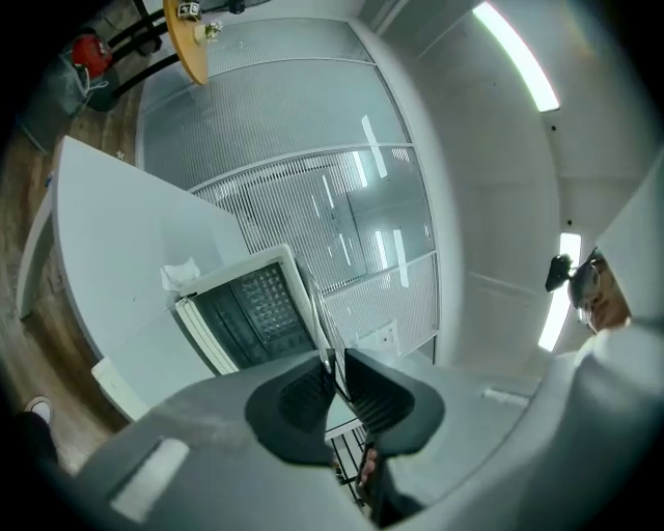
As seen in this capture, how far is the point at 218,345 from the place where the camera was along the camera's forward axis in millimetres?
287

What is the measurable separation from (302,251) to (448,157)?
6.506ft

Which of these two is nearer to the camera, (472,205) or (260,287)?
(260,287)

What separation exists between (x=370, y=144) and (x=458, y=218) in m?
1.331

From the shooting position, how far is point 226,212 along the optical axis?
2.434 feet

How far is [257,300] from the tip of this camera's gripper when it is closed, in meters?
0.510

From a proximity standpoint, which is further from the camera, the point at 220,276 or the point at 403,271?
the point at 403,271

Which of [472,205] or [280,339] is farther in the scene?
[472,205]

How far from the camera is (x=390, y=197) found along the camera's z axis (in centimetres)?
123.8

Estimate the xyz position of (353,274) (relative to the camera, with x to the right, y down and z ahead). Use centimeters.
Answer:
(14.0, 4.8, 124.8)

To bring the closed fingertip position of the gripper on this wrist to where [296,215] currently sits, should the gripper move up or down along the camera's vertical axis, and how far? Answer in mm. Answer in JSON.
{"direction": "up", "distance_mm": 428}

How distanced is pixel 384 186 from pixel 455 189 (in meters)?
1.076

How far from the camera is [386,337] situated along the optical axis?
4.819ft

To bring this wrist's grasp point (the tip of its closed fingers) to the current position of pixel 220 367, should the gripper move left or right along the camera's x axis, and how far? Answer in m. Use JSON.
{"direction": "left", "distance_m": 0.263}

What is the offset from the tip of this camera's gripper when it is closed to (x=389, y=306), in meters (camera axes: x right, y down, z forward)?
(0.500, 0.309, 1.304)

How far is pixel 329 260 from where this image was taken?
3.842 ft

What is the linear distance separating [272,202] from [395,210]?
39.57 inches

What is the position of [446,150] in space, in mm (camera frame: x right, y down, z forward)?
(1296, -1380, 1340)

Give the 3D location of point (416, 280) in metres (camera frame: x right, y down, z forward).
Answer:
(0.811, 0.123, 1.469)

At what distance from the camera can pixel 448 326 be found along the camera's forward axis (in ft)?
5.967

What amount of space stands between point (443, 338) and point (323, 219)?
7.293 ft

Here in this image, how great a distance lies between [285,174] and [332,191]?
1.171 ft

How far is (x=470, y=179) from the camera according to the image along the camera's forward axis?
1.517 meters

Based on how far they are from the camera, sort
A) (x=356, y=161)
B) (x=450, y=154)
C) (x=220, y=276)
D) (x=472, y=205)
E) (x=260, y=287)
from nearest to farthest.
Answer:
1. (x=220, y=276)
2. (x=260, y=287)
3. (x=356, y=161)
4. (x=450, y=154)
5. (x=472, y=205)

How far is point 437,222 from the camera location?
57.00 inches

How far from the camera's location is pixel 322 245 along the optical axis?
1.136m

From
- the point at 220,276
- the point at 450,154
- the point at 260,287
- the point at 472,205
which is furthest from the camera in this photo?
the point at 472,205
